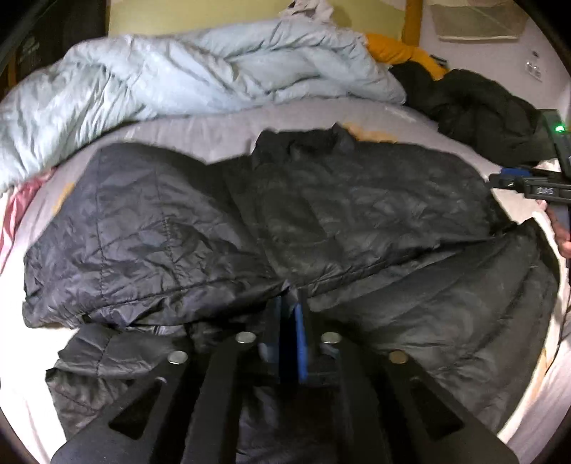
### i need the depth for the point at (207,285)
A rough figure will do. Don't use digits.
ten centimetres

### Which is closer: the point at (272,81), the point at (202,209)?
the point at (202,209)

### Quick one: how much further out is the point at (197,140) than the point at (114,182)? A rough figure will do. Don't use digits.
twenty-four centimetres

### i need the depth for the point at (171,267)
A rough figure will do. Don't use digits.
ten centimetres

